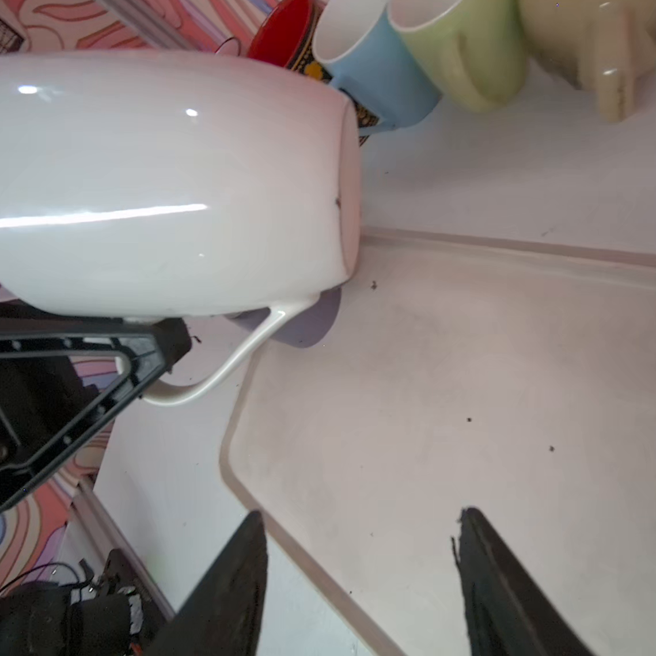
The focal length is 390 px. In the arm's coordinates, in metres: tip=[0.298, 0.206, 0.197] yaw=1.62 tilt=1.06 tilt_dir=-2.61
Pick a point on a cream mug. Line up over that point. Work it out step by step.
Cream mug: pixel (610, 19)
Going straight down, the gripper lands at: (546, 507)
Error right in the image ~ 0.094 m
Error up in the image ~ 0.216 m
Image right, in the arm's axes = (cos(yaw), sin(yaw)) = (cos(1.62), sin(1.62)) = (-0.049, 0.999)
Image up, in the arm's axes = (-sin(yaw), cos(yaw)) = (-0.999, -0.049)
Move = error right * image right + error up * image up = 0.094 * (-0.049, 0.999) + 0.216 * (-0.999, -0.049) = (-0.220, 0.083) m
Goal = tip + move = (0.298, 0.206) + (-0.220, 0.083) = (0.078, 0.289) m
Distance to move = sqrt((-0.220)**2 + 0.083**2) = 0.235 m
Lined up before the move (within 0.02 m)? 0.235 >= 0.02, so no
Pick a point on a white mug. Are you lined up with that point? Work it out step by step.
White mug: pixel (153, 179)
Going straight down, the gripper lands at: (546, 507)
Error right in the image ~ -0.023 m
Error up in the image ~ 0.078 m
Image right, in the arm's axes = (cos(yaw), sin(yaw)) = (cos(1.62), sin(1.62)) = (-0.049, 0.999)
Image up, in the arm's axes = (-sin(yaw), cos(yaw)) = (-0.999, -0.049)
Move = error right * image right + error up * image up = -0.023 * (-0.049, 0.999) + 0.078 * (-0.999, -0.049) = (-0.077, -0.027) m
Goal = tip + move = (0.298, 0.206) + (-0.077, -0.027) = (0.221, 0.179) m
Distance to move = sqrt((-0.077)**2 + (-0.027)**2) = 0.082 m
Lined up (within 0.02 m)? 0.082 >= 0.02, so no
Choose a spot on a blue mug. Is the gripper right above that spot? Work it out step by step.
Blue mug: pixel (360, 53)
Going straight down, the gripper lands at: (546, 507)
Error right in the image ~ -0.051 m
Error up in the image ~ 0.299 m
Image right, in the arm's axes = (cos(yaw), sin(yaw)) = (cos(1.62), sin(1.62)) = (-0.049, 0.999)
Image up, in the arm's axes = (-sin(yaw), cos(yaw)) = (-0.999, -0.049)
Move = error right * image right + error up * image up = -0.051 * (-0.049, 0.999) + 0.299 * (-0.999, -0.049) = (-0.296, -0.066) m
Goal = tip + move = (0.298, 0.206) + (-0.296, -0.066) = (0.002, 0.140) m
Distance to move = sqrt((-0.296)**2 + (-0.066)**2) = 0.303 m
Lined up (within 0.02 m)? 0.303 >= 0.02, so no
